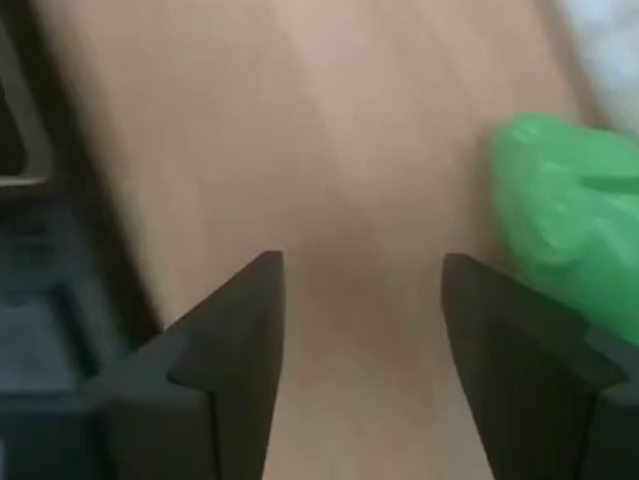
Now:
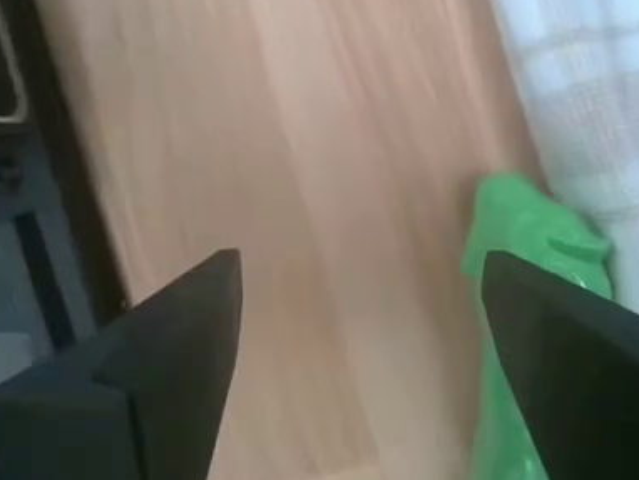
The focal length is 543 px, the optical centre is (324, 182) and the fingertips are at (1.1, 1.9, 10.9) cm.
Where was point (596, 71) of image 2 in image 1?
out of view
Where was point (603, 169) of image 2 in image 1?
out of view
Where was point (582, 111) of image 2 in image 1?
out of view
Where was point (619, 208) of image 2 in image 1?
out of view
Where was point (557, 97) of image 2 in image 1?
[633, 85]
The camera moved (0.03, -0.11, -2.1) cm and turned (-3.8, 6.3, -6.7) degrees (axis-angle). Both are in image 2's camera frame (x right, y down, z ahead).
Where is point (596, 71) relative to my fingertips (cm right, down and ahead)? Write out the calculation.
In image 1: out of view, so can't triangulate
Estimated depth ≈ 11.9 cm
Right of the camera = (x − centre x) × depth / focal length = (596 − 324) × 11.9 / 543 = 6.0 cm
Down from the camera = (y − centre y) × depth / focal length = (71 − 182) × 11.9 / 543 = -2.4 cm
From the fingertips = (right, down, depth) − fingertips = (6.0, -2.4, 11.9) − (1.1, 1.9, 10.9) = (4.9, -4.3, 1.0) cm
Would closing now pinch that exact spot? no
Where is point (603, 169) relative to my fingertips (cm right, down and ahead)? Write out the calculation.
In image 1: out of view, so can't triangulate
Estimated depth ≈ 12.1 cm
Right of the camera = (x − centre x) × depth / focal length = (603 − 324) × 12.1 / 543 = 6.2 cm
Down from the camera = (y − centre y) × depth / focal length = (169 − 182) × 12.1 / 543 = -0.3 cm
From the fingertips = (right, down, depth) − fingertips = (6.2, -0.3, 12.1) − (1.1, 1.9, 10.9) = (5.1, -2.2, 1.2) cm
Would closing now pinch that exact spot? no
